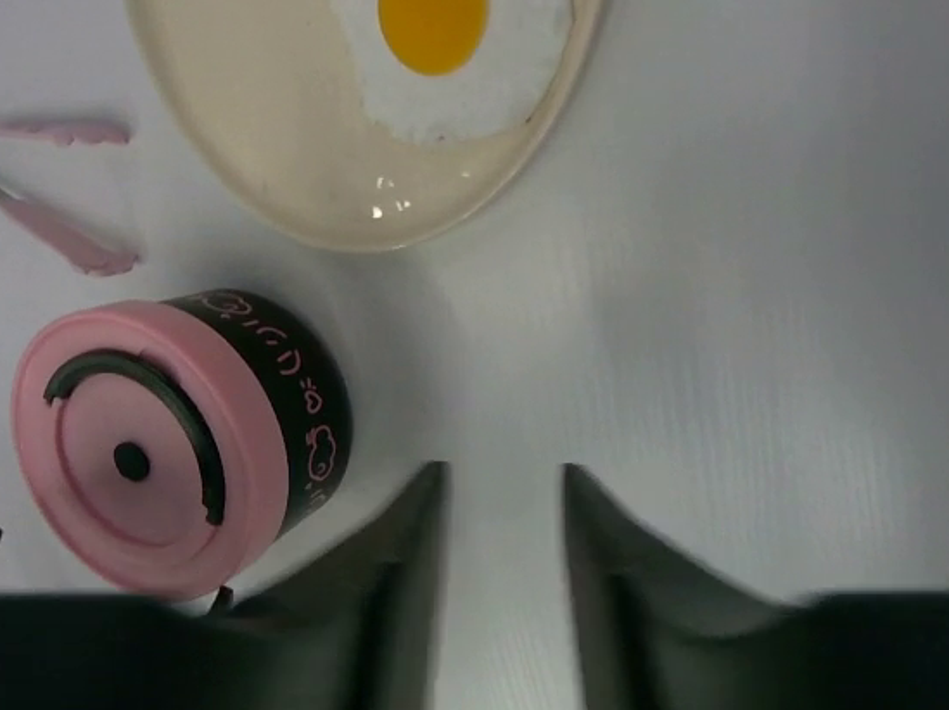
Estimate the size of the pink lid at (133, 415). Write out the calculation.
Real size ≈ 11.8 cm
Endpoints: (79, 314), (223, 583)
Size in pixels = sqrt((223 - 79)^2 + (583 - 314)^2) = 305 px
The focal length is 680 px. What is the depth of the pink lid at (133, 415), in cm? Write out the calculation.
Distance = focal length * real size / size in pixels = 680 * 11.8 / 305 = 26.3 cm
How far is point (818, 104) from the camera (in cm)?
18.3
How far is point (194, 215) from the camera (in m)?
0.314
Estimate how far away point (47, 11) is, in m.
0.315
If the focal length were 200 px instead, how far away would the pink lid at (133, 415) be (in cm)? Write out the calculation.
Distance = focal length * real size / size in pixels = 200 * 11.8 / 305 = 7.7 cm
